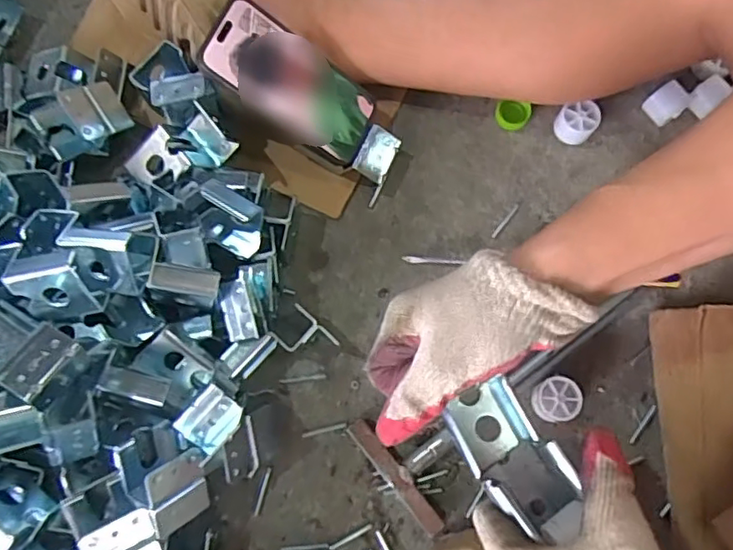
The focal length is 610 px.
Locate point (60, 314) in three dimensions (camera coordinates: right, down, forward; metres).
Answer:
(-0.212, 0.028, 0.421)

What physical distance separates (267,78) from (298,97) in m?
0.029

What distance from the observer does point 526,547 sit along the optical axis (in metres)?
0.325

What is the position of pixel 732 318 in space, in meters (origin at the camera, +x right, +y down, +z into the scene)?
(0.306, 0.036, 0.507)

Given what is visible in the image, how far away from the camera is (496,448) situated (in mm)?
374

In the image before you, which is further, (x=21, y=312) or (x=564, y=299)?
(x=21, y=312)

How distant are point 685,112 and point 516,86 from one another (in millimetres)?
167

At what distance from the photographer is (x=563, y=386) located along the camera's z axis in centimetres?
48.8

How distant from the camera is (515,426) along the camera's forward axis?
1.245ft

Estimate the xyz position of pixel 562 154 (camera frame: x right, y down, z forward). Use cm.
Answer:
(17.9, -11.1, 55.8)

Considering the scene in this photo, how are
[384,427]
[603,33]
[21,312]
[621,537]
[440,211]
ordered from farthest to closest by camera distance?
1. [440,211]
2. [603,33]
3. [21,312]
4. [384,427]
5. [621,537]

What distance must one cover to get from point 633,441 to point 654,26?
0.327 meters

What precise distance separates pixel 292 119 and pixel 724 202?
326 mm

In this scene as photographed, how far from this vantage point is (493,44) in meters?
0.491

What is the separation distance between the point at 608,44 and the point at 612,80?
0.110 ft

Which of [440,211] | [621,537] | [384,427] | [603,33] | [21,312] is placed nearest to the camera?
[621,537]

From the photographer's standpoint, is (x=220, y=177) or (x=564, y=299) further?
(x=220, y=177)

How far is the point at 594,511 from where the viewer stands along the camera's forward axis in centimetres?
31.8

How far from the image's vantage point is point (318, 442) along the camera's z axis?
1.653 feet

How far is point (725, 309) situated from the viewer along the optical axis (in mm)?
510

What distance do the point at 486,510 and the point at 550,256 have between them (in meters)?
0.158

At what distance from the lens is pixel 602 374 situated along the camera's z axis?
1.692 ft

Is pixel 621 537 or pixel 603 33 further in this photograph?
pixel 603 33
